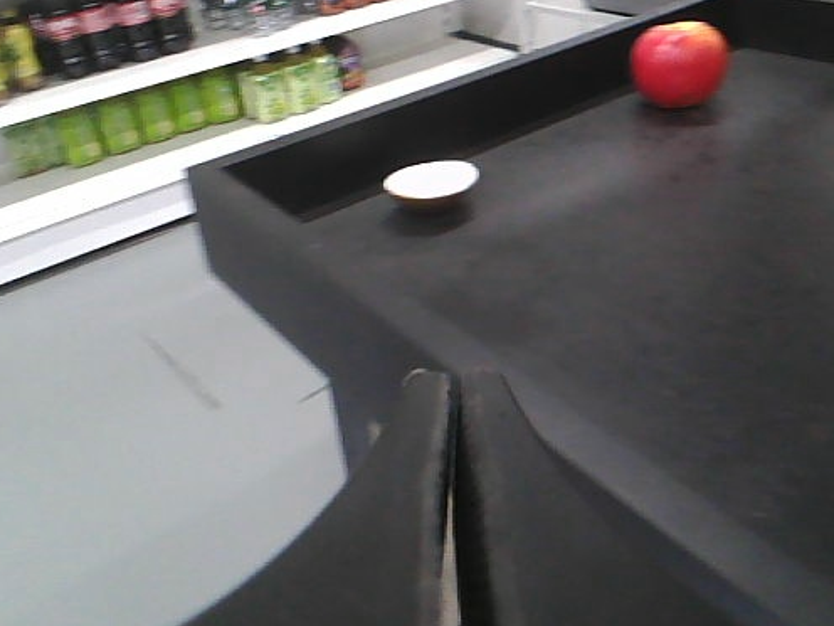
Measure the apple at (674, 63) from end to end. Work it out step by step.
Actual size ≈ 9.7 cm
Edge pixels: (631, 63), (727, 63)
Apparent size = 727 - 631 = 96 px
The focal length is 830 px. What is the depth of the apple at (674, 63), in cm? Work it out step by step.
Depth = focal length × actual size / apparent size = 830 × 9.7 / 96 = 83.9 cm
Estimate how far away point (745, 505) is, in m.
0.415
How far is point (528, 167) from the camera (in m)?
0.805
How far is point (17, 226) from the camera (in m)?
2.179
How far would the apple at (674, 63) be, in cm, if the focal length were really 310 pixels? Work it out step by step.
Depth = focal length × actual size / apparent size = 310 × 9.7 / 96 = 31.3 cm
